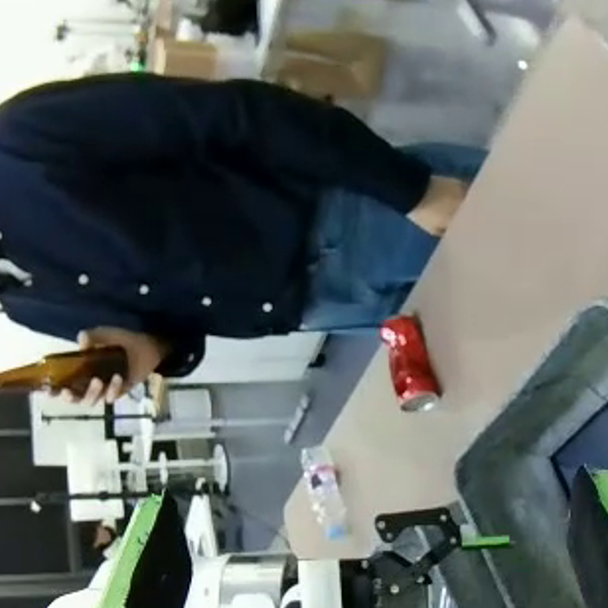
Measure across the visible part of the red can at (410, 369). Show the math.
Real size ≈ 12.6 cm
Edges: (394, 319), (423, 409)
Size in pixels = √((423 − 394)² + (409 − 319)²) = 95 px
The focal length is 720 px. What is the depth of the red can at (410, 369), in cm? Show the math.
Distance = focal length × real size / size in pixels = 720 × 12.6 / 95 = 95.5 cm
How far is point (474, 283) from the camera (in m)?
0.841
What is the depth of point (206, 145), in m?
0.968
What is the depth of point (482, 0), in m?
2.018
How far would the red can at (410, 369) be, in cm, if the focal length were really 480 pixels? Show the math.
Distance = focal length × real size / size in pixels = 480 × 12.6 / 95 = 63.7 cm
